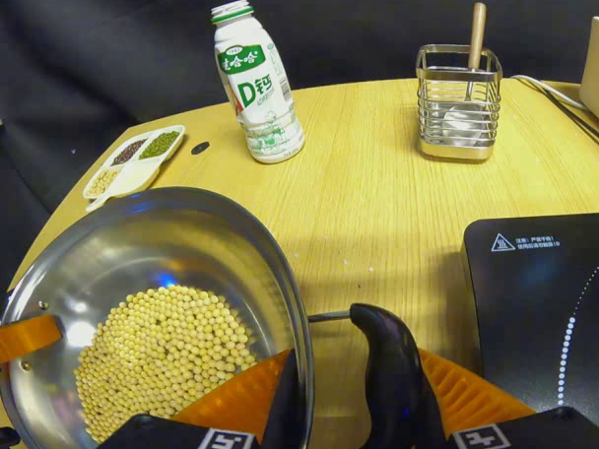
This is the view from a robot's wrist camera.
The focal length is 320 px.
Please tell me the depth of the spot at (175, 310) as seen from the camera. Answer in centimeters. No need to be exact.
23
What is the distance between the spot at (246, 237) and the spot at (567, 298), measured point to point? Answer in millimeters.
180
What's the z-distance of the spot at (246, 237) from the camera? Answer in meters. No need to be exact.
0.18
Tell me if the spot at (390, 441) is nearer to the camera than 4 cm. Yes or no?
no
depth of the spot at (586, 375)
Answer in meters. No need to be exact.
0.08
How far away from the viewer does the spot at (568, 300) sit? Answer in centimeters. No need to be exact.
11
